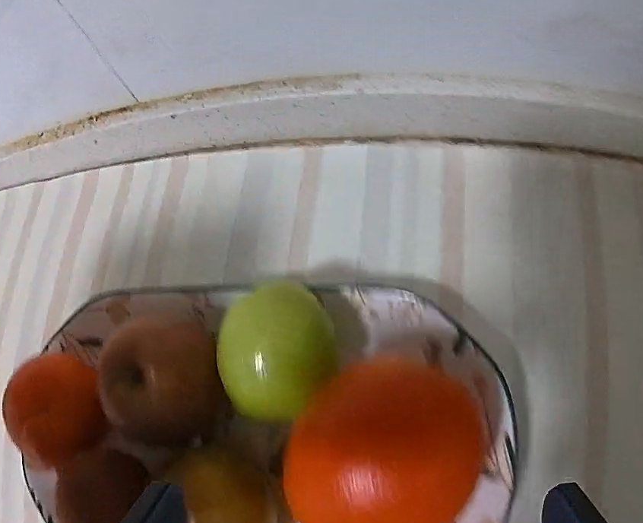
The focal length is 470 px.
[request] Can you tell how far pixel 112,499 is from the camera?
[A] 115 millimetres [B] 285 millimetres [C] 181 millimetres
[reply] [C] 181 millimetres
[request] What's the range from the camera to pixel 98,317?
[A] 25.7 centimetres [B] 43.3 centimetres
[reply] [A] 25.7 centimetres
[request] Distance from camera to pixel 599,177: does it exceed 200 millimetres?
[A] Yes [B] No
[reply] [A] Yes
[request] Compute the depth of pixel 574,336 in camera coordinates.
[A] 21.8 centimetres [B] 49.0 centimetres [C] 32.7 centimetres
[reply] [A] 21.8 centimetres
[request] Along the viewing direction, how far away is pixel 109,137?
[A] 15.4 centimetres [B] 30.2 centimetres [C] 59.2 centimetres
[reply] [B] 30.2 centimetres
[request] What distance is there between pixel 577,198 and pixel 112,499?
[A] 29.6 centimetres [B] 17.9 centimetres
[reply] [A] 29.6 centimetres
